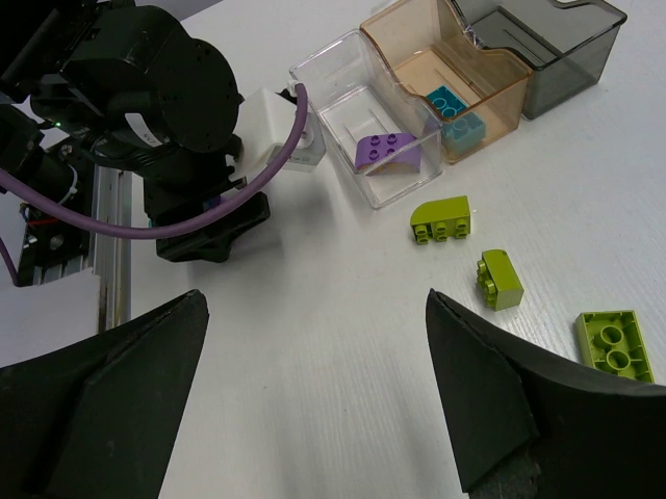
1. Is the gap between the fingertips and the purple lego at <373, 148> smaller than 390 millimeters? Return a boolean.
True
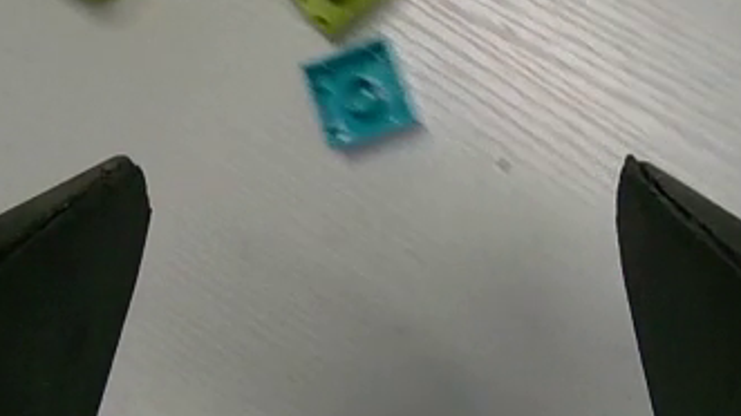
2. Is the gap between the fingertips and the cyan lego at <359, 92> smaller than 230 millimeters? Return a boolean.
True
